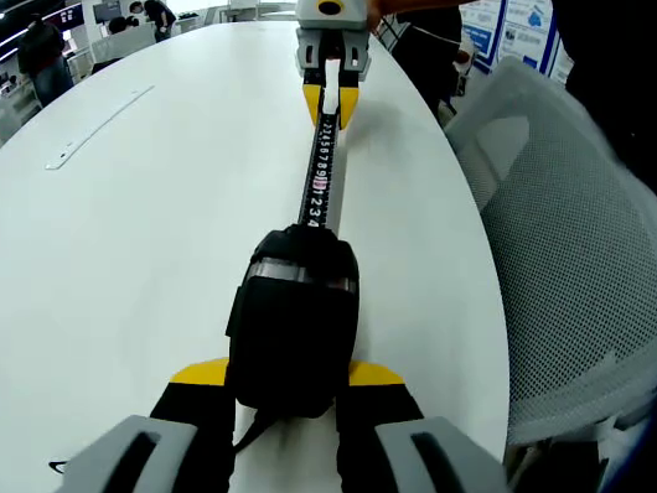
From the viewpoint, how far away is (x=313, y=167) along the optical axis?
0.233 meters

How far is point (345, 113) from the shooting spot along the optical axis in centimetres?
25.2

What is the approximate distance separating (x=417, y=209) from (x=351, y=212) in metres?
0.070

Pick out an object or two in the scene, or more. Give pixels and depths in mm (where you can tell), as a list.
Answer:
- grey mesh chair (583, 250)
- case (291, 320): 89 mm

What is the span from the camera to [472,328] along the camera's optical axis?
0.595ft

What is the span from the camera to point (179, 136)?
0.277m

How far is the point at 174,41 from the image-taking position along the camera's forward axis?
0.808 metres

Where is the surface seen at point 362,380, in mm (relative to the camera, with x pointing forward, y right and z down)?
(95, 15, 54)

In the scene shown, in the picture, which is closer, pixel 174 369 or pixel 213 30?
pixel 174 369

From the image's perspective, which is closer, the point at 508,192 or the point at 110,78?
the point at 508,192

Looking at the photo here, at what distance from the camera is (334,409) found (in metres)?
0.136

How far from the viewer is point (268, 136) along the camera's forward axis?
29.2 cm

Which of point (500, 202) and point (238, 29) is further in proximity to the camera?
point (238, 29)

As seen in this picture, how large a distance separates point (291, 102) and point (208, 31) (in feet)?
4.049

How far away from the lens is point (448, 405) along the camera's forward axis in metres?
0.144

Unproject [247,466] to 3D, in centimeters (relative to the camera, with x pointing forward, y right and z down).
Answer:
(10.6, -4.2, 12.8)

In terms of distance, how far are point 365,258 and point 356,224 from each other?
0.034m

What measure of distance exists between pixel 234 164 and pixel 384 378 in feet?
0.798
